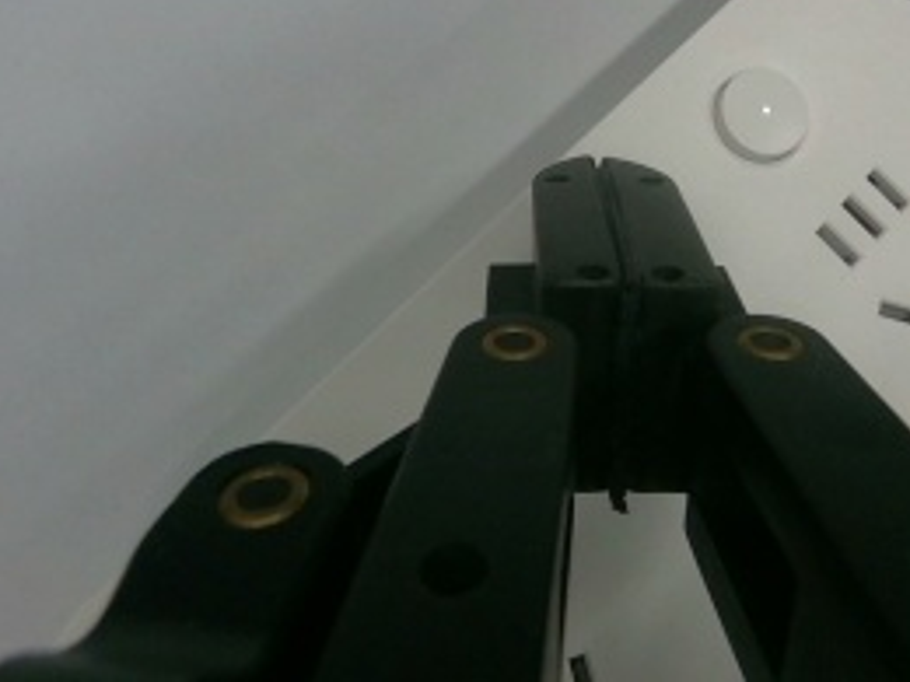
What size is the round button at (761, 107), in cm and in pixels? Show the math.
True size ≈ 1.6 cm
Edges: (761, 68), (761, 162)
Size in the image = 162 - 68 = 94 px
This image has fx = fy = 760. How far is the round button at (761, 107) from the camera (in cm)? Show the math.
Distance from the camera = focal length × true size / size in the image = 760 × 1.6 / 94 = 12.9 cm
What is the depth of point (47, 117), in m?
0.138
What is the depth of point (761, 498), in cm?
6.3
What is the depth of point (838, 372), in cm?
7.1
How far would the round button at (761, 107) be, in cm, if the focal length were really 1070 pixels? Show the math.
Distance from the camera = focal length × true size / size in the image = 1070 × 1.6 / 94 = 18.2 cm
